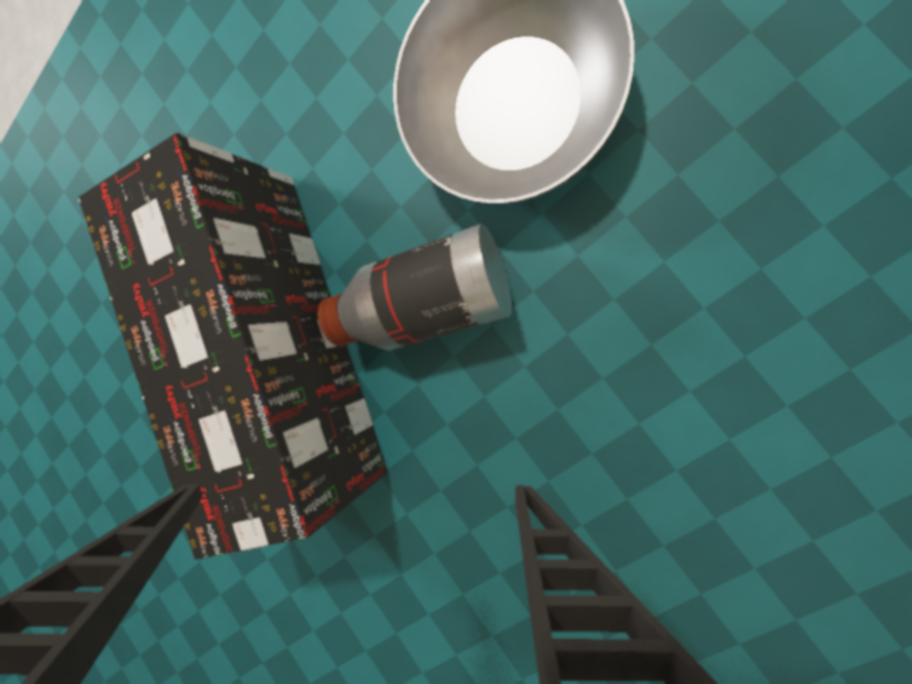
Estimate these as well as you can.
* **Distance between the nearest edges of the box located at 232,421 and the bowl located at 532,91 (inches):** 4
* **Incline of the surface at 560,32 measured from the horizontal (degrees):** 31
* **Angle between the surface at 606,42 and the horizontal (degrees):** 48
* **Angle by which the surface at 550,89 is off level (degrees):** 0
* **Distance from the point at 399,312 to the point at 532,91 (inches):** 6
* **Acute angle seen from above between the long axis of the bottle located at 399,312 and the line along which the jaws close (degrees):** 16
